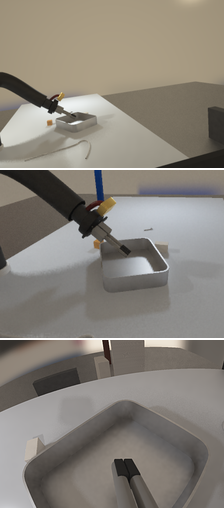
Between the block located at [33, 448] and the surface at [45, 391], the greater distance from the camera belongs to the surface at [45, 391].
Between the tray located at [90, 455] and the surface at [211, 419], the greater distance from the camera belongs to the surface at [211, 419].
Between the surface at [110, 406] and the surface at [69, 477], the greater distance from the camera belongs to the surface at [110, 406].
